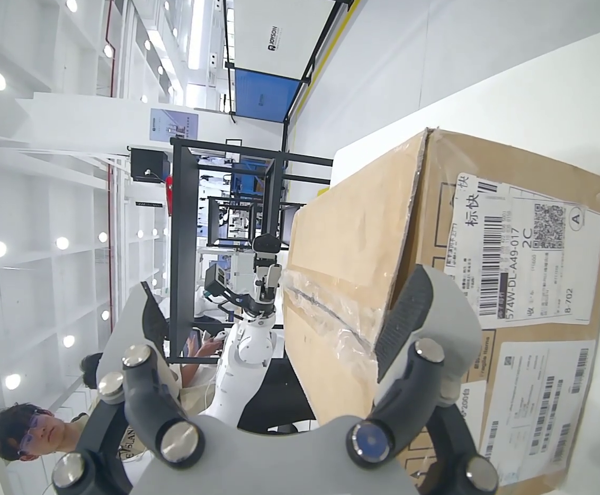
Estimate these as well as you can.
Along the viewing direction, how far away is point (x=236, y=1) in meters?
Roughly 2.11 metres from the viewpoint.
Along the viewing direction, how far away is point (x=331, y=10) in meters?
Roughly 2.28 metres from the viewpoint.
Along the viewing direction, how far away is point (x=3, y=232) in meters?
Roughly 2.98 metres from the viewpoint.
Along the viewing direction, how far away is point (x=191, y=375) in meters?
Roughly 1.06 metres from the viewpoint.
